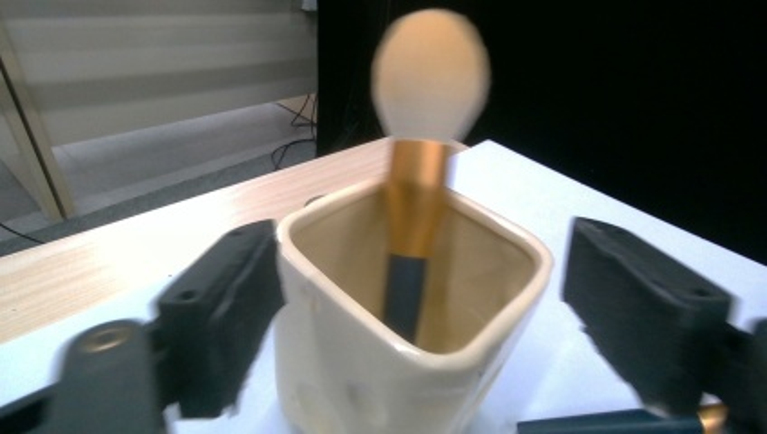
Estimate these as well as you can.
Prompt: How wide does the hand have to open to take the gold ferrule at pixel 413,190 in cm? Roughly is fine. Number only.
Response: 2

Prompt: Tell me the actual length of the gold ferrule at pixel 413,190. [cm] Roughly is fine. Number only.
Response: 4

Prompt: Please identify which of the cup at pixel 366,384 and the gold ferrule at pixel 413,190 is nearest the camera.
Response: cup

